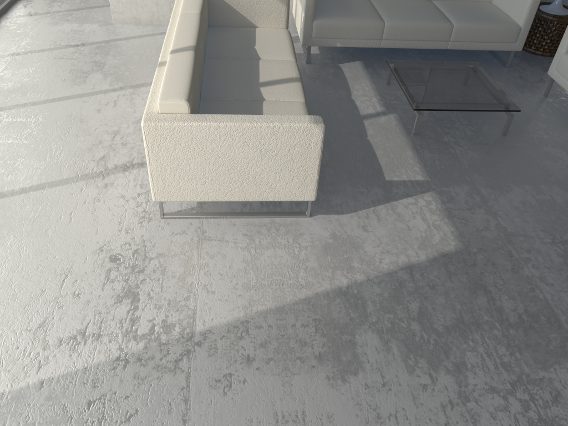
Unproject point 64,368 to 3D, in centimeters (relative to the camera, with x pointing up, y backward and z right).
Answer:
(-59, -185, -83)

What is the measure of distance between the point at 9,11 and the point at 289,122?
153 inches

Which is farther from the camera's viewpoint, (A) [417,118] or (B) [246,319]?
(A) [417,118]

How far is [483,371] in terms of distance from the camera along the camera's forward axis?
1.94m

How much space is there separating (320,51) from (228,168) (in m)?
2.43

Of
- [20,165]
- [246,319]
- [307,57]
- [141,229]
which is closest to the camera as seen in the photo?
[246,319]

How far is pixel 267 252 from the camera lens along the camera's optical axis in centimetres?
238

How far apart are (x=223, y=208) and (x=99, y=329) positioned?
2.96 ft

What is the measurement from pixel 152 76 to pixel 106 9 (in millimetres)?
1613

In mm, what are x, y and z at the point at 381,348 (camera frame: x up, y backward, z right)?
(-550, -1995, 395)

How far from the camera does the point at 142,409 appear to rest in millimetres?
1746

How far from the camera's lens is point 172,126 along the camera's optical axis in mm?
2123

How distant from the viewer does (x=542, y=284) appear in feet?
7.60

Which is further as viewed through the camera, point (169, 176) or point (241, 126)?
point (169, 176)

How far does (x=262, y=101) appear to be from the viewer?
2.76 metres

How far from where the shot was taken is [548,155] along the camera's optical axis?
10.5 feet

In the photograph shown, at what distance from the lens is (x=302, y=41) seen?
13.0 ft

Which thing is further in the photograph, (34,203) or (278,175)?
(34,203)

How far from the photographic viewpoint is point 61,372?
1.84 metres

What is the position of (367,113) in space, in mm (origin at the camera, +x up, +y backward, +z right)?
(708, -3497, 593)

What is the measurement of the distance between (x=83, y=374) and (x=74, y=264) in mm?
596

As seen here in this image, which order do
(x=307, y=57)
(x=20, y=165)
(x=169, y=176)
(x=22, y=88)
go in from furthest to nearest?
(x=307, y=57) > (x=22, y=88) > (x=20, y=165) > (x=169, y=176)

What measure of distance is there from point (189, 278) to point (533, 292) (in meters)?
1.59
